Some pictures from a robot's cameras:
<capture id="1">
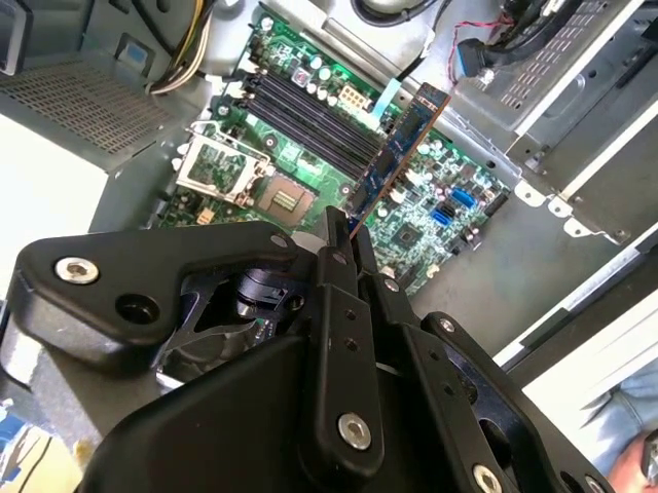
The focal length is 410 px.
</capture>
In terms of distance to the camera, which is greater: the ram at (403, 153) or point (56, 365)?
The ram at (403, 153) is more distant.
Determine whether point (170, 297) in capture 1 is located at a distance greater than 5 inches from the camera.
no
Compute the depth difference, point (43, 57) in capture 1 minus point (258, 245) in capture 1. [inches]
About 5.8 inches further away.
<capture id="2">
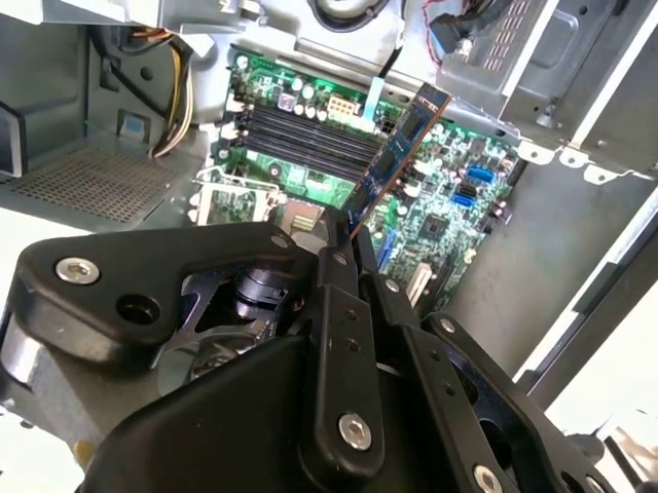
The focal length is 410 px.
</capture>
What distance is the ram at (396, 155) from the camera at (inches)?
It's about 5.7 inches away.
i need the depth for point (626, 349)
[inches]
Looks like 17.4 inches.
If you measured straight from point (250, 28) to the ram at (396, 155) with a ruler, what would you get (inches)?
Approximately 8.3 inches.
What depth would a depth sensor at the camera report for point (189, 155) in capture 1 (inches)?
Looks like 12.4 inches.
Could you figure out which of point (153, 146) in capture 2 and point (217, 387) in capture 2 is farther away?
It would be point (153, 146) in capture 2.
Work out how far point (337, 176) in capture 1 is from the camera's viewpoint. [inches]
13.6 inches, roughly.
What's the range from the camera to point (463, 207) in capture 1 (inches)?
Point (463, 207) in capture 1 sits about 13.9 inches away.
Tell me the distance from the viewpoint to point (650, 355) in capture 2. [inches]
I'd say 18.0 inches.
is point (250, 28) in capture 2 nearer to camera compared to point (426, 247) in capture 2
yes
